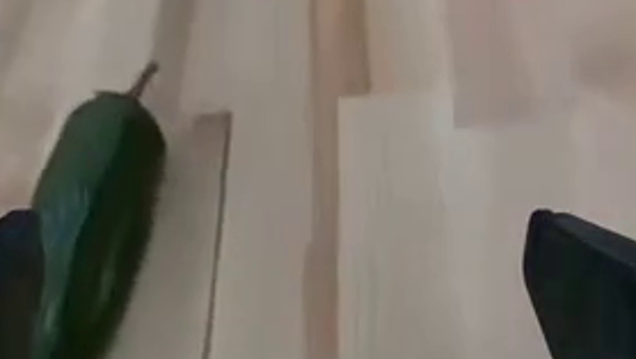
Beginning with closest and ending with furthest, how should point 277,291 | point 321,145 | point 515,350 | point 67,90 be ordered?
point 515,350, point 277,291, point 321,145, point 67,90

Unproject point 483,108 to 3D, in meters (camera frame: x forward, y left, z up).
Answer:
(0.283, -0.060, 0.027)

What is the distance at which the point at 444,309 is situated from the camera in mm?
248

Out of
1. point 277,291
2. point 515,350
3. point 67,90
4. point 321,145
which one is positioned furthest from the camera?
point 67,90

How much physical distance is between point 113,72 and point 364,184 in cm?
13.6

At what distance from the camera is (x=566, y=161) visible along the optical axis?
10.47 inches

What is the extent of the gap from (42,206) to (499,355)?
161 millimetres

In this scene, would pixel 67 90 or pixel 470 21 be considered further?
pixel 67 90

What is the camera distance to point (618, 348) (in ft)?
0.30

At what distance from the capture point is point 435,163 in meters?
0.28

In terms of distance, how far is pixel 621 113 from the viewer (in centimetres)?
27.1

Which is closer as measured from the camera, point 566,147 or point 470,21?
point 566,147

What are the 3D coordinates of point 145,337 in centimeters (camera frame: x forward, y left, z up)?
(26.3, 6.2, -5.6)

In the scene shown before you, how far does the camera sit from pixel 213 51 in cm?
32.7

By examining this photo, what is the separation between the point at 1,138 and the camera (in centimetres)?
32.9

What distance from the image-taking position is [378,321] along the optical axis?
250 millimetres

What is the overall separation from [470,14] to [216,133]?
0.375 ft

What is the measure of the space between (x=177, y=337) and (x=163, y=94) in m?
0.11

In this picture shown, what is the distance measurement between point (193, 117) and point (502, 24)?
0.13 m

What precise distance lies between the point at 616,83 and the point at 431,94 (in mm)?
64

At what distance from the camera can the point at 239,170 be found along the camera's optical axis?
0.957 ft

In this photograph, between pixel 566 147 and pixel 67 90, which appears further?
pixel 67 90

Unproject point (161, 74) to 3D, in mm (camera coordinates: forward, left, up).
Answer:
(327, 71, 48)
